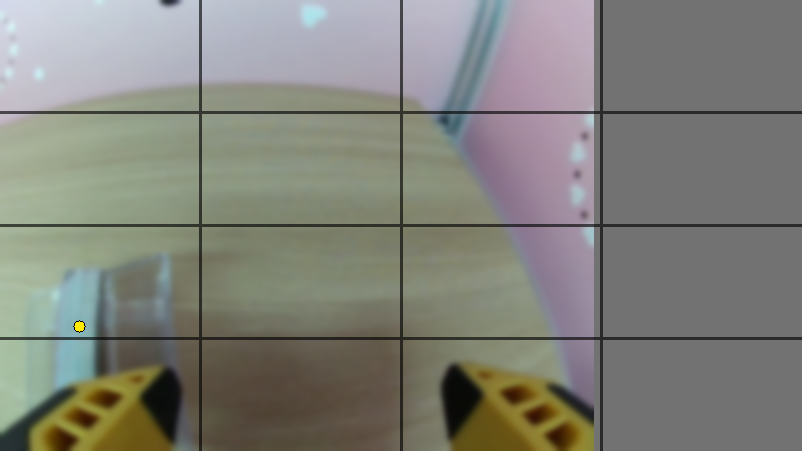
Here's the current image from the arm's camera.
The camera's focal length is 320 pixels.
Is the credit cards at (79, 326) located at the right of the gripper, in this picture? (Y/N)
N
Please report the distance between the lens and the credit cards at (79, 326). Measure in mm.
101 mm
